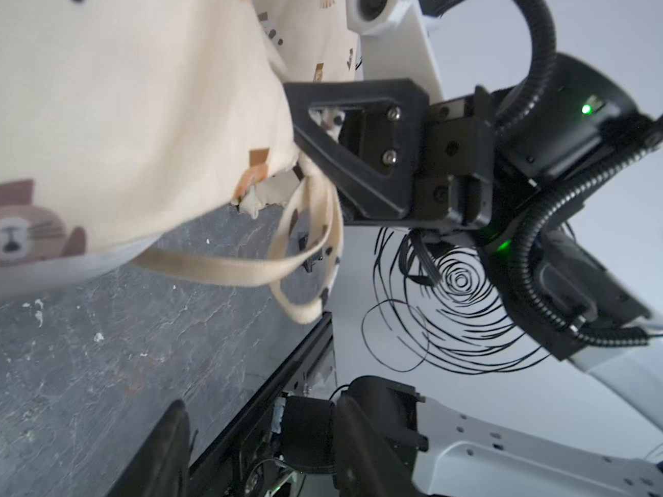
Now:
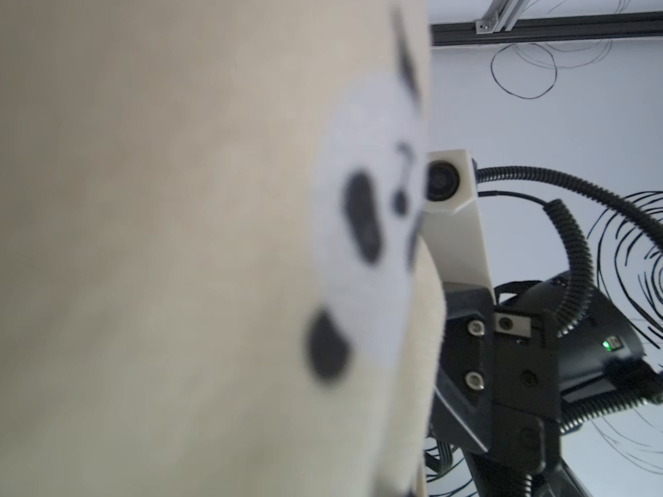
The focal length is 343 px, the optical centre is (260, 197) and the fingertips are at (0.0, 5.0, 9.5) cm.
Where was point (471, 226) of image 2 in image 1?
[413, 34]
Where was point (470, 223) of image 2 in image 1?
[411, 31]
